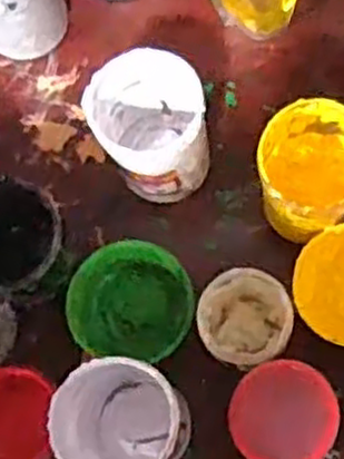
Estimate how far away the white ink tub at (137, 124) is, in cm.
73.9
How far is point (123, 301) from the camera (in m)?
0.717
